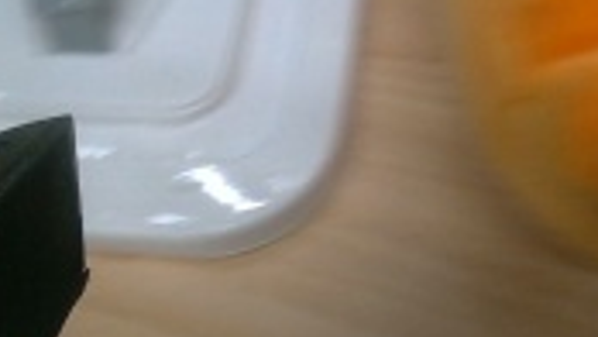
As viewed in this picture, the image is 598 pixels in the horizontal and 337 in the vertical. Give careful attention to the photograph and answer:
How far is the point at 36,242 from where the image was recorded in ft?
0.28

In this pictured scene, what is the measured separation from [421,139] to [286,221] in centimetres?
4.6

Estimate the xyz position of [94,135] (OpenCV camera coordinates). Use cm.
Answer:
(-6.2, -1.0, 22.7)

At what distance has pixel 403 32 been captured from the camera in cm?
23.7

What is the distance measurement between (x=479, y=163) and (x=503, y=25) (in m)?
0.08

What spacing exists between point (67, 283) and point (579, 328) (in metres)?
0.14

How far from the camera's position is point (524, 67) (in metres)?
0.14

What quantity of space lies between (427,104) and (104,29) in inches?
4.09

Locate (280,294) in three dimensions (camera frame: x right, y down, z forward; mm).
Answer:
(-5, 33, 203)

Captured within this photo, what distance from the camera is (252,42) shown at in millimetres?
237

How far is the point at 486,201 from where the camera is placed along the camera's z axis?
0.21 m

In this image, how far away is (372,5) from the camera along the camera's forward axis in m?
0.24

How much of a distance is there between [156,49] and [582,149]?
0.14 meters

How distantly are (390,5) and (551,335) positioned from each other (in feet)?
0.37

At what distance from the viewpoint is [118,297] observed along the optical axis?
0.682ft

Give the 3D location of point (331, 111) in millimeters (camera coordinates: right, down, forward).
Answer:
(10, -17, 220)

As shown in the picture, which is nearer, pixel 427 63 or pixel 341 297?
pixel 341 297

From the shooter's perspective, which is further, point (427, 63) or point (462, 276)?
point (427, 63)

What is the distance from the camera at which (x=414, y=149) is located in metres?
0.22

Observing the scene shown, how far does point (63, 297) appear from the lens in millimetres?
92
